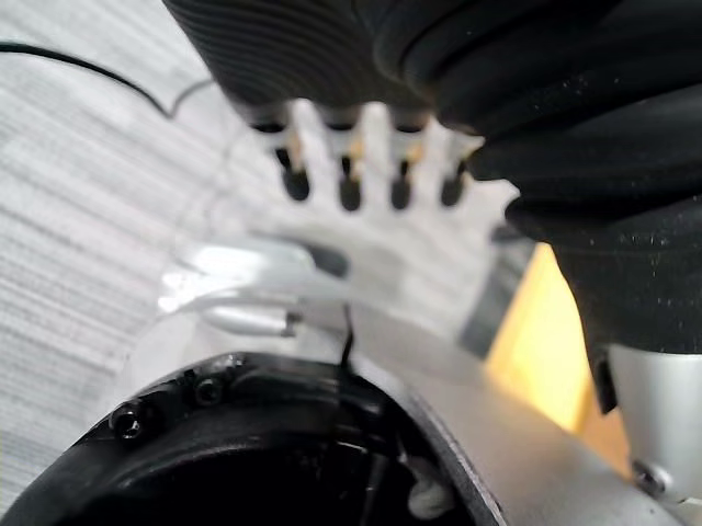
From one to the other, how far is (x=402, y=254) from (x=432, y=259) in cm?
6.4

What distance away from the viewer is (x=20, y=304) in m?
0.412

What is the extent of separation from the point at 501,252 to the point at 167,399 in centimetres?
65.1

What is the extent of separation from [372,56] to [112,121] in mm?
513

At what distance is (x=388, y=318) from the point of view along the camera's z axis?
106mm

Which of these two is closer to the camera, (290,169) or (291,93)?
(291,93)

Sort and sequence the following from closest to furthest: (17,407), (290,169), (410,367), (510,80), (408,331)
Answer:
(510,80), (410,367), (408,331), (290,169), (17,407)

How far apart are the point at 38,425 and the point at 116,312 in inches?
6.80

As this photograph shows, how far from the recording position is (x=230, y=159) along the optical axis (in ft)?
1.600

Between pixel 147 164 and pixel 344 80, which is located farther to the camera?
pixel 147 164

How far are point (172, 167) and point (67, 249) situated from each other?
0.169 meters

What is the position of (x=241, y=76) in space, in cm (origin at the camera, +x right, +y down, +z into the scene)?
(-2.9, -4.9, 8.2)

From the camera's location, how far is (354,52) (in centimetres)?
7.4

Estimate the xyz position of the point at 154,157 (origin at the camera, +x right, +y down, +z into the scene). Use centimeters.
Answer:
(-28.2, -15.7, 45.3)

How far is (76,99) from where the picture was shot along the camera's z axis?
421mm

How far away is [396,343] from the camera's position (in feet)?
0.298

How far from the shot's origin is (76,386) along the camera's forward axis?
43.9 cm

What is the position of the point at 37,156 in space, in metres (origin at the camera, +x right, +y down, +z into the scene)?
(-0.405, -0.146, 0.411)

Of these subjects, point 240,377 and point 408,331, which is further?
point 408,331

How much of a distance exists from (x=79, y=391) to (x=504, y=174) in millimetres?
581

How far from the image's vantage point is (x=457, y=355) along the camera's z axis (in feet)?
0.332

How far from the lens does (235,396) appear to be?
7.4 cm

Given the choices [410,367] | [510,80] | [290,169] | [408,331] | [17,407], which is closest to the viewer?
[510,80]
